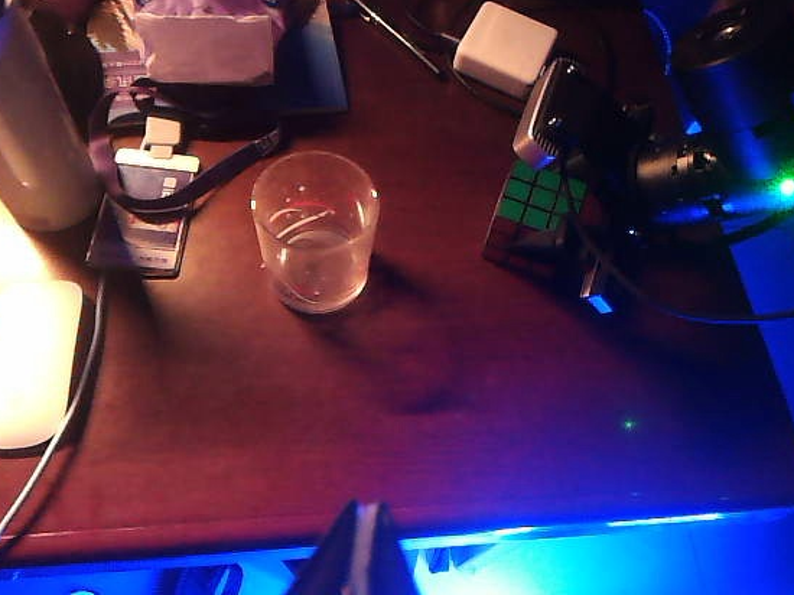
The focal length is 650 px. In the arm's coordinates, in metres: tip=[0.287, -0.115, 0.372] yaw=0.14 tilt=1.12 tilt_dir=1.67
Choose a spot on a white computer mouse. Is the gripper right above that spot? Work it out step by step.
White computer mouse: at (18, 392)
Going straight down, the gripper lands: below the image
Error right in the image ~ -0.221 m
Error up in the image ~ 0.133 m
Image right, in the arm's axes = (cos(yaw), sin(yaw)) = (cos(0.14), sin(0.14)) = (0.990, 0.140)
Image up, in the arm's axes = (-sin(yaw), cos(yaw)) = (-0.140, 0.990)
Move = error right * image right + error up * image up = -0.221 * (0.990, 0.140) + 0.133 * (-0.140, 0.990) = (-0.237, 0.101) m
New position = tip + move = (0.287, -0.115) + (-0.237, 0.101) = (0.050, -0.014) m
Length of the move = sqrt((-0.237)**2 + 0.101**2) = 0.258 m
Lined up (within 0.02 m)? 0.258 >= 0.02, so no
